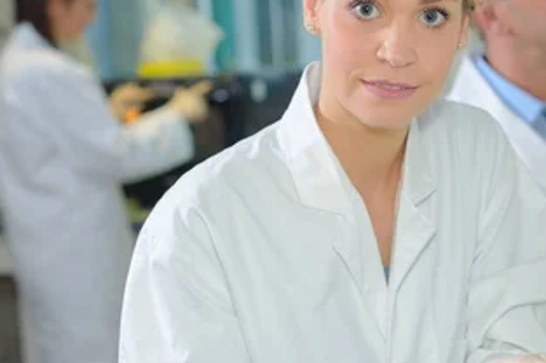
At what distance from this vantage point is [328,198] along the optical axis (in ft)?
4.08

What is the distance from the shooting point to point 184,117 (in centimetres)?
289

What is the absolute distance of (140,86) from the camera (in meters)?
3.09

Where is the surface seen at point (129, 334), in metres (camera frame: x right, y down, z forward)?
(-0.13, 0.14, 1.15)

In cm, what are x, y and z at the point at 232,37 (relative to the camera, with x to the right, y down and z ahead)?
(-12, -44, 381)

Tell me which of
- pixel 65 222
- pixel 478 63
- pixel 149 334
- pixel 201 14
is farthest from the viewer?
pixel 201 14

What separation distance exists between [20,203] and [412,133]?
160 centimetres

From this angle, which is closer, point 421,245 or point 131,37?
point 421,245

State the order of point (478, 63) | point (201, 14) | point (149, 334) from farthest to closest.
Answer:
1. point (201, 14)
2. point (478, 63)
3. point (149, 334)

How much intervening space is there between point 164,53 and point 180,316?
220 centimetres

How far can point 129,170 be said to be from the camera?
2.78 m

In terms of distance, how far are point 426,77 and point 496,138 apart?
267mm

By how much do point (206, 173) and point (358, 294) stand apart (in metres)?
0.19

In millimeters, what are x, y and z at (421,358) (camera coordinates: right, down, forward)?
(151, 181, 1262)

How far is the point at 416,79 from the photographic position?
119cm

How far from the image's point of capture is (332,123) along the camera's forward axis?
129 centimetres

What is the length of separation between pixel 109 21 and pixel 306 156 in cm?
280

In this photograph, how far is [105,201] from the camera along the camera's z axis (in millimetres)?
2813

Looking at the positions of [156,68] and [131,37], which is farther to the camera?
[131,37]

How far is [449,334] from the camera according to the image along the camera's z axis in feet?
4.26

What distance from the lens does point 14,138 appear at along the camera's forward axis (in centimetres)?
277

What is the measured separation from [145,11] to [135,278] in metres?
2.82
